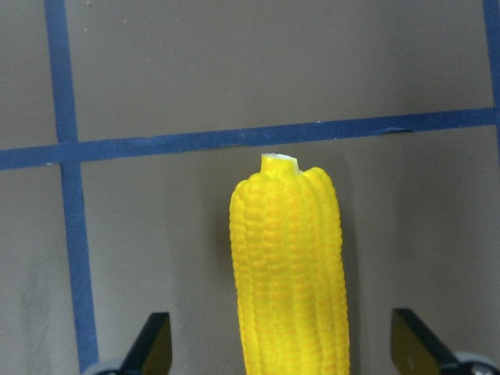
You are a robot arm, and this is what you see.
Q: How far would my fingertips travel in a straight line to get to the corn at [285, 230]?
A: approx. 4.2 cm
